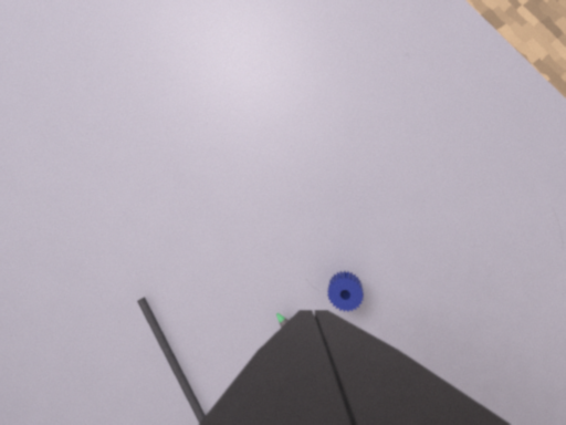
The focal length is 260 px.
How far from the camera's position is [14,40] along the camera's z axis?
8.58 inches

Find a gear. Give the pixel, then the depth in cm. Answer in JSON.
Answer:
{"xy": [345, 297], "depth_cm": 15.9}

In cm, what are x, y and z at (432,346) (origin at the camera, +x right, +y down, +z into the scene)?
(9.3, 8.3, 15.9)

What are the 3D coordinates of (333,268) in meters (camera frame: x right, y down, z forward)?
(0.033, 0.037, 0.170)

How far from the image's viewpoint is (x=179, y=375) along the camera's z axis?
0.199 metres

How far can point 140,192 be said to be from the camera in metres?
0.200

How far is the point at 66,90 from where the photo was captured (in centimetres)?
20.9

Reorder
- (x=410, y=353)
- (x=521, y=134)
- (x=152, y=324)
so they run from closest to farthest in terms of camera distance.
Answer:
(x=521, y=134) < (x=410, y=353) < (x=152, y=324)

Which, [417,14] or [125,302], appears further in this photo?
[125,302]

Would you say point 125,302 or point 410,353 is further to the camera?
point 125,302

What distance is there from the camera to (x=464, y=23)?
142 millimetres

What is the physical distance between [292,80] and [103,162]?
162 mm

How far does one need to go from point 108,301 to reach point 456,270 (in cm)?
26.1

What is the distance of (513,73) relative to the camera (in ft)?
0.453

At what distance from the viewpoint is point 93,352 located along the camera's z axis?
0.226 m

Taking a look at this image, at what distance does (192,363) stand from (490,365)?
0.663 ft

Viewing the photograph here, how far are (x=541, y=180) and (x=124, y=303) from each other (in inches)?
11.68

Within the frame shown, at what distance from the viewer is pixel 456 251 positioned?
0.498 feet
